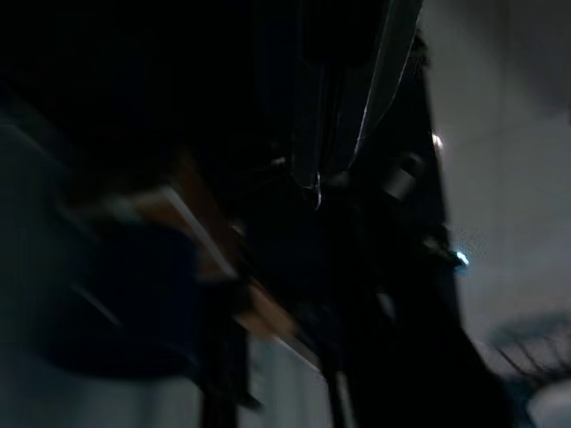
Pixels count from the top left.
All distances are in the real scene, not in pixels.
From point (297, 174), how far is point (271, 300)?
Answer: 84.3cm
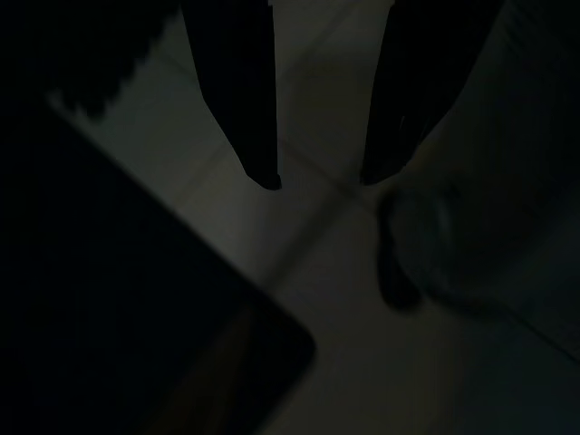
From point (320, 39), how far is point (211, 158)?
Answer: 32.7cm
